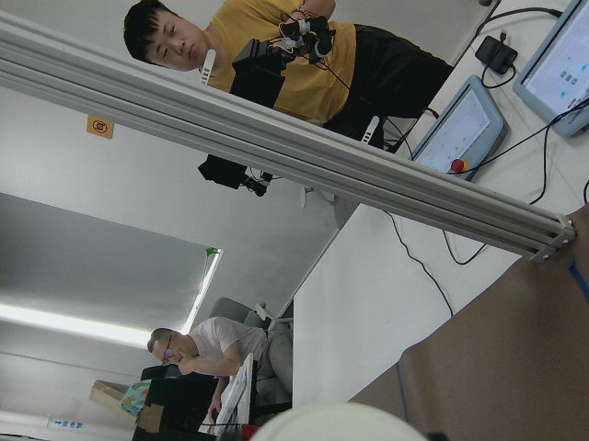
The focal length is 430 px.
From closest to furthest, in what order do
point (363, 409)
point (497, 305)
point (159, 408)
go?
point (363, 409), point (497, 305), point (159, 408)

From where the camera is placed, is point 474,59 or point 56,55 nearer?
point 56,55

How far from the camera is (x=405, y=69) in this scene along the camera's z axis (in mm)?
1454

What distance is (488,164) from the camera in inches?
35.60

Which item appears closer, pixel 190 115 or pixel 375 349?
pixel 190 115

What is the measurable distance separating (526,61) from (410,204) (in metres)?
0.59

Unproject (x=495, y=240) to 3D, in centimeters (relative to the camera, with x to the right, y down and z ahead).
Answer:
(25.8, 2.7, 54.9)

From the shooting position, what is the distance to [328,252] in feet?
5.35

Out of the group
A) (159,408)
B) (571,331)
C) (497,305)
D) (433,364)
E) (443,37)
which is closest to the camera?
(571,331)

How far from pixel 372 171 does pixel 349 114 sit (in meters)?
1.16

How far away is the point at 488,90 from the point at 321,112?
0.73m

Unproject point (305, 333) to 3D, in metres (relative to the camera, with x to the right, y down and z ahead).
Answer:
(0.036, 0.434, 1.619)

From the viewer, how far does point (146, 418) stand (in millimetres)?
2045

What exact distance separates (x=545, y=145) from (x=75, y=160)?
109.95 inches

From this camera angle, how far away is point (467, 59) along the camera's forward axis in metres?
1.07

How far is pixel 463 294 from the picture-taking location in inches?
34.24

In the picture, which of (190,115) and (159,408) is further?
(159,408)

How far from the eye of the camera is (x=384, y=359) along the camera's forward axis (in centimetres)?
107.1

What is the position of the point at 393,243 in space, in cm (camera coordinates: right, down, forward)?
(27.3, 6.9, 118.6)

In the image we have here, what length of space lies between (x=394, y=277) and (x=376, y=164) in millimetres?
730

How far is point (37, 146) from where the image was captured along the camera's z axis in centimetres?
272.4

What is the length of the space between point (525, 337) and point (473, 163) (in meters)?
0.44

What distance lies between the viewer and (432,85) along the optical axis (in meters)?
1.47
